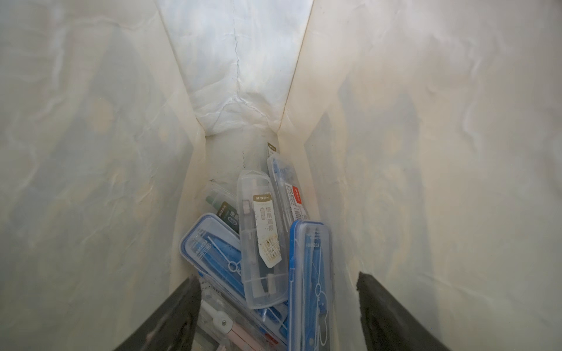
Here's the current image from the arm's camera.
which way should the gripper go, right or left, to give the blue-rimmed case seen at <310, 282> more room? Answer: left
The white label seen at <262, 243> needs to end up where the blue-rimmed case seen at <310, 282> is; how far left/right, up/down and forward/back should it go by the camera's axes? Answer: right: 0.046 m / down: 0.031 m / back: 0.011 m
